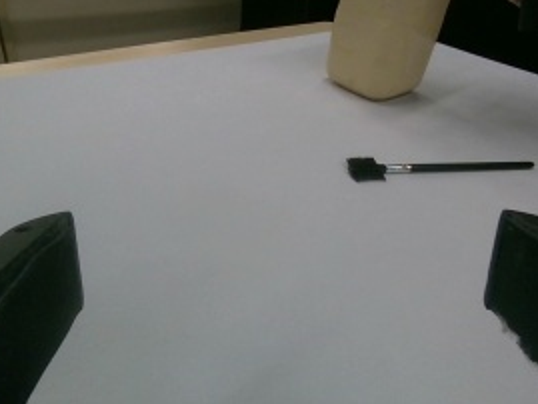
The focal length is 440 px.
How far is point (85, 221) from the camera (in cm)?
25.0
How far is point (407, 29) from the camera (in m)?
0.39
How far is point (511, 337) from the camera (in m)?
0.21
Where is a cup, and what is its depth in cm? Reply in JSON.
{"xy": [393, 7], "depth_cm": 37.8}
